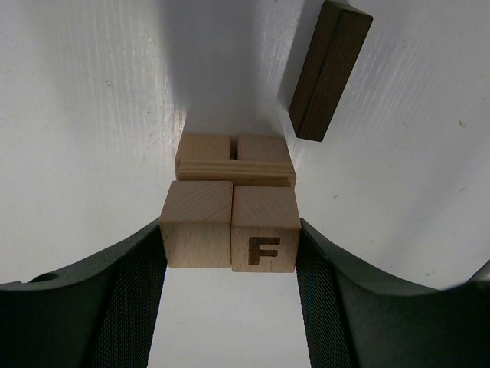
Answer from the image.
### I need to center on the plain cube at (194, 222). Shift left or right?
left

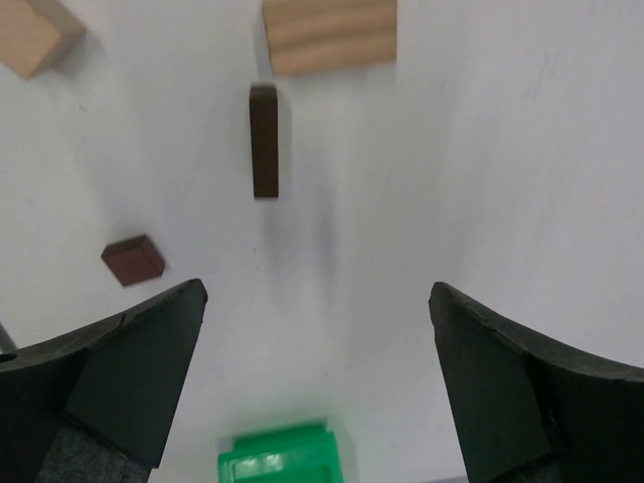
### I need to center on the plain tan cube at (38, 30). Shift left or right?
left

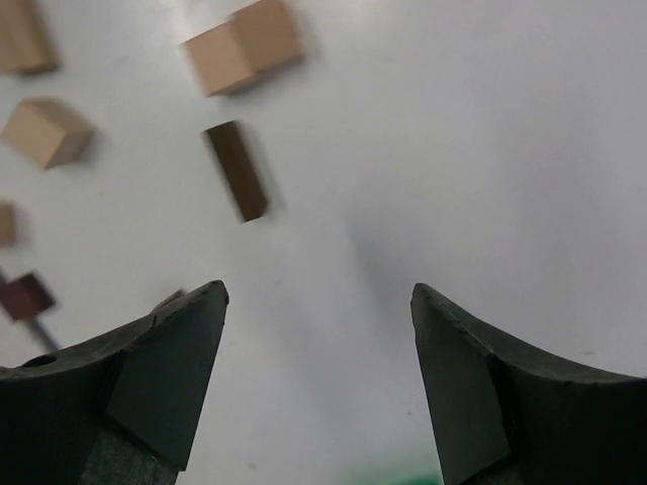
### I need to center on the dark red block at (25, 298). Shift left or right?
left

